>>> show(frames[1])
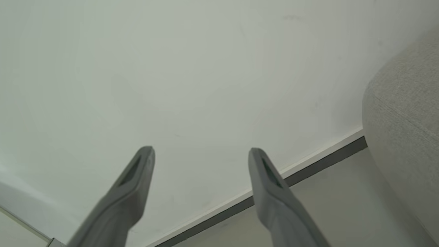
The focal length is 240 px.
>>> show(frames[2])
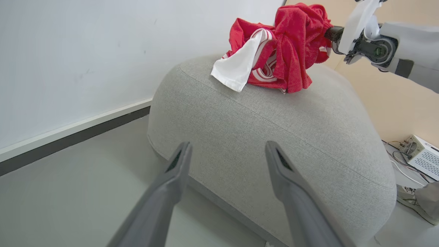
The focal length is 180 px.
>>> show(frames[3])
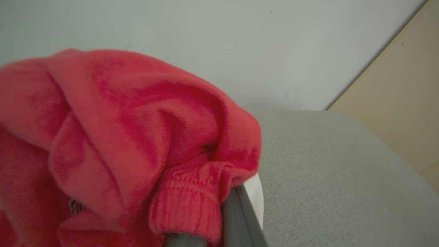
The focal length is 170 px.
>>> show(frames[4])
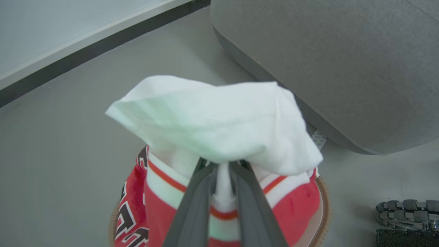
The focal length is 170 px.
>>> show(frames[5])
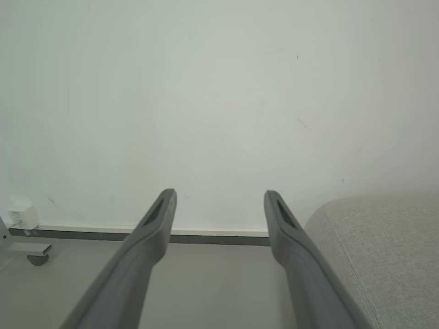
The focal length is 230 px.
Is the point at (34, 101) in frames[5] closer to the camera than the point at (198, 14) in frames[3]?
No
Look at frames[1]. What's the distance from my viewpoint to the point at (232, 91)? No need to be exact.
641 mm
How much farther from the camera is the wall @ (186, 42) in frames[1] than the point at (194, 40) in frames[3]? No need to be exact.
164 mm
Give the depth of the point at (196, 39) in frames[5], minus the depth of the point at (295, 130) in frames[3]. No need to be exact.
205 mm
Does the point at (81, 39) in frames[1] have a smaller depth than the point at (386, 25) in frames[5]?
No
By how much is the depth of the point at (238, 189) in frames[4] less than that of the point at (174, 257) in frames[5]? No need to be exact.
688 mm
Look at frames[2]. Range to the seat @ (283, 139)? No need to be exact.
327 mm
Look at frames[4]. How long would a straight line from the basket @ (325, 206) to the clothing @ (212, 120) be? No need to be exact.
278 mm
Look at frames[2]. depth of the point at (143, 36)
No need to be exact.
553 mm
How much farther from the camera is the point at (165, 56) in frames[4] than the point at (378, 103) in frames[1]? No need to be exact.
174 mm
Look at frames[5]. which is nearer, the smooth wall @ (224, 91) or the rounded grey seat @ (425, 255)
The rounded grey seat
